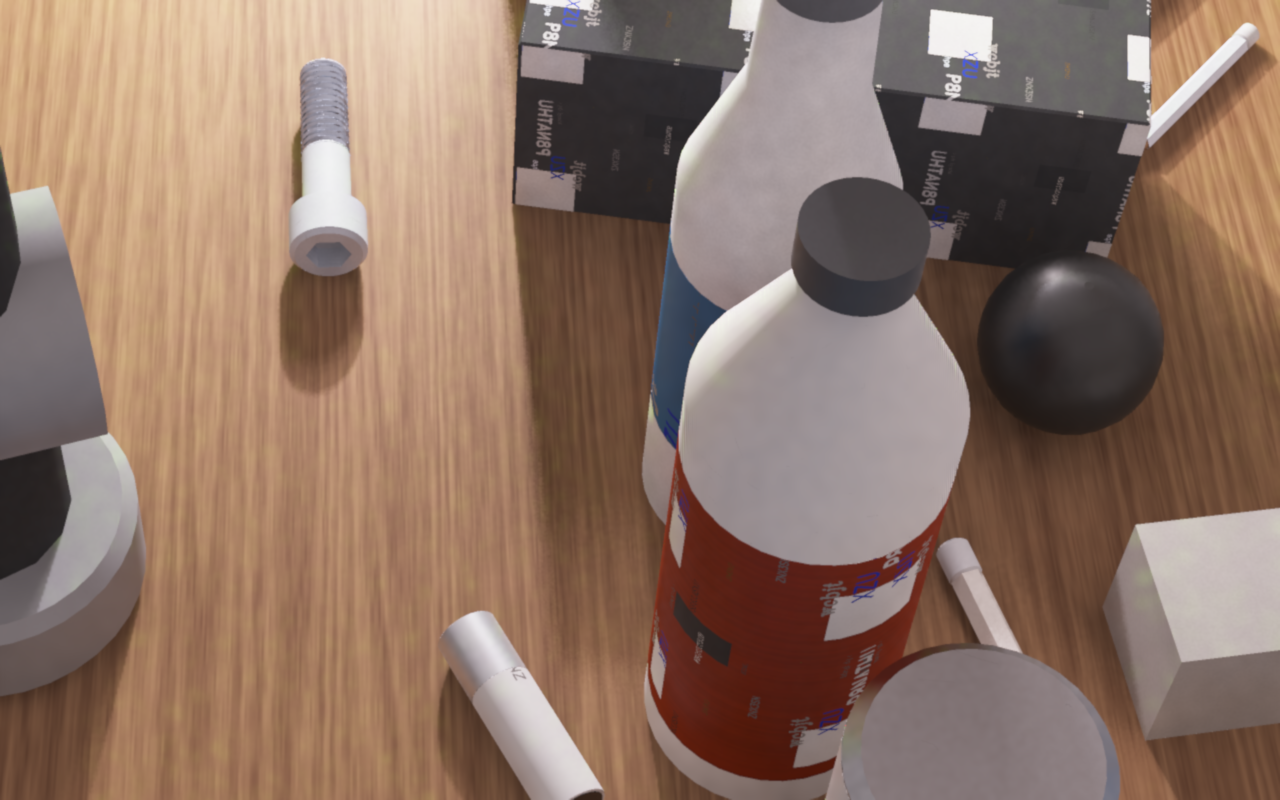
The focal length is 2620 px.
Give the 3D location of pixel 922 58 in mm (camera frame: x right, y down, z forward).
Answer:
(87, -105, 804)

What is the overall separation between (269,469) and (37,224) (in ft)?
0.509

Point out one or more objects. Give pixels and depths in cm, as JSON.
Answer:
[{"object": "bottle", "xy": [803, 500], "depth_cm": 61.6}, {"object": "bolt", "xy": [326, 178], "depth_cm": 83.4}]

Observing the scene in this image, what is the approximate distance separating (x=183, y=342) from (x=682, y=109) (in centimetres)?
17.2

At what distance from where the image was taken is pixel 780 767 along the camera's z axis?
719mm

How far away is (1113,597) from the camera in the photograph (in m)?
0.773

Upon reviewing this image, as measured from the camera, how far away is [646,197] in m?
0.849

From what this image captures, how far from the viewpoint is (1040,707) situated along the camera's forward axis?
62.2 centimetres

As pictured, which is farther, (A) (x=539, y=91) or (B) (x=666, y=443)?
(A) (x=539, y=91)

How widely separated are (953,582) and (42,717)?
267mm

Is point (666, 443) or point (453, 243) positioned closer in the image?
point (666, 443)

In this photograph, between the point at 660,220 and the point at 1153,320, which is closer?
the point at 1153,320

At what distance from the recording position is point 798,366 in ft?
1.977

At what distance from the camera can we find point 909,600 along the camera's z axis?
2.209 ft

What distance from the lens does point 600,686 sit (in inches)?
29.79

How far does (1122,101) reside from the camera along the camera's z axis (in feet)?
2.623

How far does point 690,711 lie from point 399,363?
16.8cm

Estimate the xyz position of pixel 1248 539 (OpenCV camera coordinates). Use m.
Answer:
(0.173, 0.040, 0.747)
